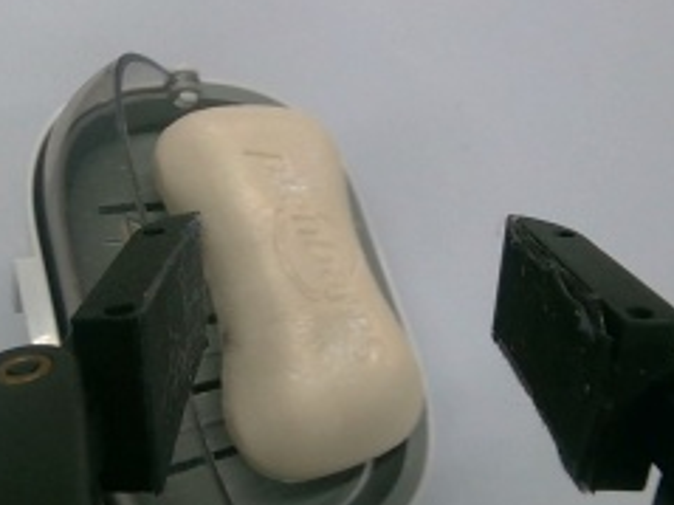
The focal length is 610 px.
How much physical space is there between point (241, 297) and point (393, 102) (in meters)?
0.119

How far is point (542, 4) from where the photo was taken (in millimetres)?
244

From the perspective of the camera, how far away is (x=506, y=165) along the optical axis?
21.9 centimetres

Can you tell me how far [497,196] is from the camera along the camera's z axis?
21.4 cm

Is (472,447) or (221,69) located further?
(221,69)

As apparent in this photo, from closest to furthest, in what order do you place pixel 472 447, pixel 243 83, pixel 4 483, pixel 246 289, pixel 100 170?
pixel 4 483 → pixel 246 289 → pixel 100 170 → pixel 472 447 → pixel 243 83

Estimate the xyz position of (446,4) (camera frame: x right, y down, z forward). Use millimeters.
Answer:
(41, -94, 237)

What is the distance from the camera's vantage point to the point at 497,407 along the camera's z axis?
0.191 metres

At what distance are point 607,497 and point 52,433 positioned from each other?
177mm

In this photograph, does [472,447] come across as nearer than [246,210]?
No

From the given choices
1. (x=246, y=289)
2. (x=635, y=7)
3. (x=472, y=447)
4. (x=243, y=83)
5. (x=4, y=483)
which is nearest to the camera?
(x=4, y=483)

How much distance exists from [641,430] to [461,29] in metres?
0.187

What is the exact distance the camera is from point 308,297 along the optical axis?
128 mm

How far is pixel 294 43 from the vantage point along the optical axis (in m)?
0.221

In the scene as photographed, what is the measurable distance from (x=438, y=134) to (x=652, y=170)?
8.1 cm

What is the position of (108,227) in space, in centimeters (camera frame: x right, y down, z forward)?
(-5.6, -0.6, 14.8)

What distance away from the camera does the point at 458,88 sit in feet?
0.741

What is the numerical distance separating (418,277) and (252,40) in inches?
4.03

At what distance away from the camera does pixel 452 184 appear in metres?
0.213

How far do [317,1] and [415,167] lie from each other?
0.074m

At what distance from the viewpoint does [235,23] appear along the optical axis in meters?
0.220

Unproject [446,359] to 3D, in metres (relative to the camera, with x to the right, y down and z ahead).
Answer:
(0.034, 0.034, 0.193)

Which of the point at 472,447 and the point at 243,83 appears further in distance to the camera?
the point at 243,83
